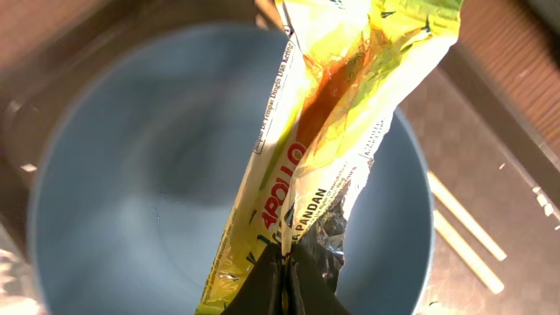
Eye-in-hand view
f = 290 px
Measure the straight-line distance from the yellow-green snack wrapper near (332,131) to the blue plate near (131,175). (Unit: cm)
Answer:
14.4cm
What is the distance between the camera and the yellow-green snack wrapper near (332,131)? (Unit: cm)
Answer:
7.8cm
Which has the larger depth value, the point at (106,112) or the point at (498,56)?
Answer:
The point at (498,56)
Is the point at (407,235) further away from the camera than the blue plate near (131,175)?
Answer:
No
Taking depth into account, what's the distance between the point at (29,96) and the point at (106,112)? (Unit: cm)
Answer:
8.1cm
In this photo, does the point at (383,192) lie less than 6.7cm from the point the shot was taken from?
Answer:
No
Now find how far the point at (283,178) is from the point at (407,235). (Unit: cm)
Answer:
9.3cm
